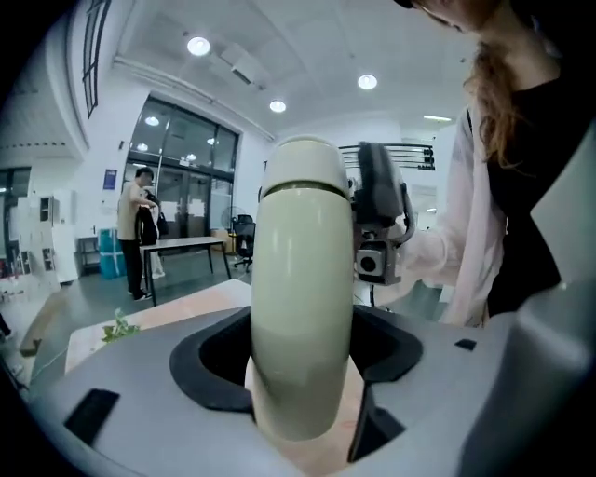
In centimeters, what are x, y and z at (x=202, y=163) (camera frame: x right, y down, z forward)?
(-315.0, -242.4, 374.8)

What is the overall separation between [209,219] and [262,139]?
3.934 metres

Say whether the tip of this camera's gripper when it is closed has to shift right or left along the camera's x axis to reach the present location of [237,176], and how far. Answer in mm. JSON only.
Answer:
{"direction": "left", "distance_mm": 2291}

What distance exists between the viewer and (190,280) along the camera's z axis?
207.4cm

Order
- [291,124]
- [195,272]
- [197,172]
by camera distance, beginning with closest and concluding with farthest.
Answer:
[195,272], [197,172], [291,124]

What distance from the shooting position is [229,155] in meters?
4.609

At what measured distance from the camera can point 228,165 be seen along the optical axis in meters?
4.662

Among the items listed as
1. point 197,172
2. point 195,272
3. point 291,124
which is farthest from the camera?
point 291,124

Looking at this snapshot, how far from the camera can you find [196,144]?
11.194ft

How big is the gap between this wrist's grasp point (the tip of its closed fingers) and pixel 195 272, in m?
3.243

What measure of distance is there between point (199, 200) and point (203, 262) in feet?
6.964

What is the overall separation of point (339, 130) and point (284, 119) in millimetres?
2133

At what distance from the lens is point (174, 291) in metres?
1.659

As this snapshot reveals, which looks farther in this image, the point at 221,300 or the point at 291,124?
the point at 291,124

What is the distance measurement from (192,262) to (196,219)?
159.3 cm

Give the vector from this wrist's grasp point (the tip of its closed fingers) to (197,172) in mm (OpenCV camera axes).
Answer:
(-3228, -2120, 3567)

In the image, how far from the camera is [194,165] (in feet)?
11.391

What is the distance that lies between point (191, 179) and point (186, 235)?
5.701 ft

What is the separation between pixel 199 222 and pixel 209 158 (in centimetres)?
219.5

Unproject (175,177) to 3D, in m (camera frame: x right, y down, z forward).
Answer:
(-3.552, -1.733, 3.087)

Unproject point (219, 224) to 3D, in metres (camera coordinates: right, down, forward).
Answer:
(-2.870, -0.489, 4.652)

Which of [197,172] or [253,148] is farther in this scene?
[253,148]

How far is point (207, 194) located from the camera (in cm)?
410.8

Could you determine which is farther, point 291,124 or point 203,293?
point 291,124

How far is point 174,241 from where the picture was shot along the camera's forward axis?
62.97 inches

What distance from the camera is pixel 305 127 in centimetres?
452.8

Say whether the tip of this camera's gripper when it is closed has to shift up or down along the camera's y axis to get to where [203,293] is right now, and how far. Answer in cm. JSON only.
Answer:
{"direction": "down", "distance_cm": 17.6}
